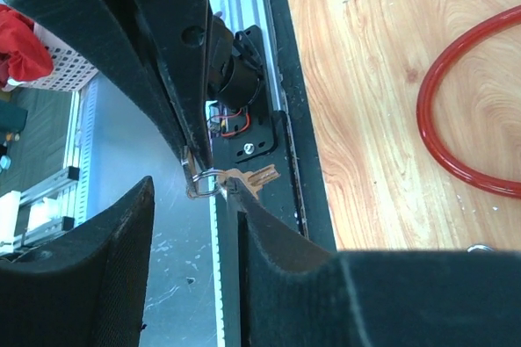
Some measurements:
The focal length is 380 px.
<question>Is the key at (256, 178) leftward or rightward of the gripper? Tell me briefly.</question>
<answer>Right, I think.</answer>
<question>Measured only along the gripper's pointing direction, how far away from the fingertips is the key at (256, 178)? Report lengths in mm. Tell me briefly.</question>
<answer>Around 20 mm forward.</answer>
